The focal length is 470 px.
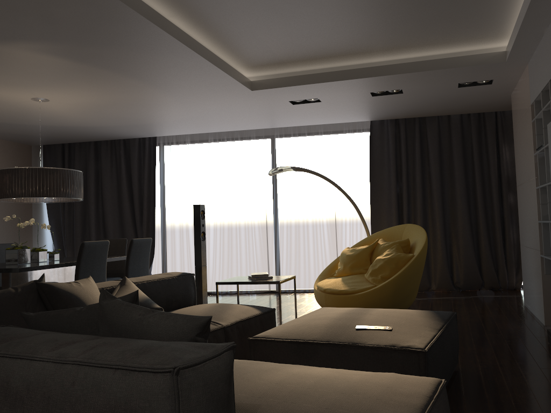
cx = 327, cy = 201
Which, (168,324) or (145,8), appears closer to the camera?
(168,324)

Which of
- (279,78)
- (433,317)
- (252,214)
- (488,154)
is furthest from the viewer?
(252,214)

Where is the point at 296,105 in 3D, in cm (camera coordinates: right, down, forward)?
(-38, -118, 576)

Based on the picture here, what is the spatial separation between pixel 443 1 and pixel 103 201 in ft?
20.4

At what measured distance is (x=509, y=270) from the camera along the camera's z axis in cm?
662

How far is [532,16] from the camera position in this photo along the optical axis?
3.50 meters

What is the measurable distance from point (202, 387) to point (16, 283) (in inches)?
171

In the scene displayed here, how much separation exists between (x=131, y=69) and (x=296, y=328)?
2.89 metres

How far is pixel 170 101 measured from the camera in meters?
5.37

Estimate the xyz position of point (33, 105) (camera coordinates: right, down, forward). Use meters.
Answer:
(-3.29, -1.08, 5.29)

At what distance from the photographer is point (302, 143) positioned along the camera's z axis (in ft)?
24.3

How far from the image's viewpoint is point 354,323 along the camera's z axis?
281cm

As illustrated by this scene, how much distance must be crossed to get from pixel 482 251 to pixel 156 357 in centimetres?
603

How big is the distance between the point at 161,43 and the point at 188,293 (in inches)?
79.8

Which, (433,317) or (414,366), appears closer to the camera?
(414,366)

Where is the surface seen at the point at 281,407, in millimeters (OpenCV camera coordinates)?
(-157, 695, 1594)

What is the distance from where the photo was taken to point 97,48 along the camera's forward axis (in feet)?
12.3

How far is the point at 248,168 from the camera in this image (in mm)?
7569

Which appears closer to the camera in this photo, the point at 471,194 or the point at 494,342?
the point at 494,342

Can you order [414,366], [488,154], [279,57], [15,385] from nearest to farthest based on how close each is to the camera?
1. [15,385]
2. [414,366]
3. [279,57]
4. [488,154]

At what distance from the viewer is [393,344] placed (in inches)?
97.1

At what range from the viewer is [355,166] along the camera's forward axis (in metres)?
7.34

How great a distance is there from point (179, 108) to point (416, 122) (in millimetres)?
3260
